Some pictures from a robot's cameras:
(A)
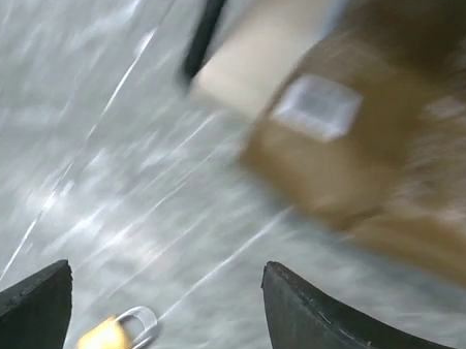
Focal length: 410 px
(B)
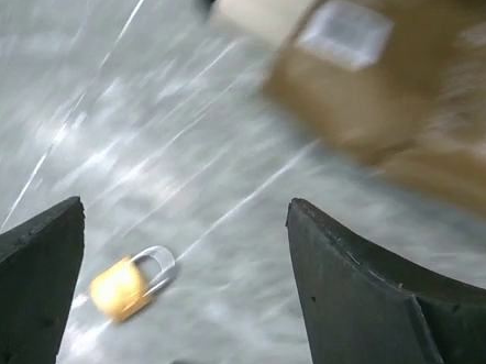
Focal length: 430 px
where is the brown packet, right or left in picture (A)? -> right
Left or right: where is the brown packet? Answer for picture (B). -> right
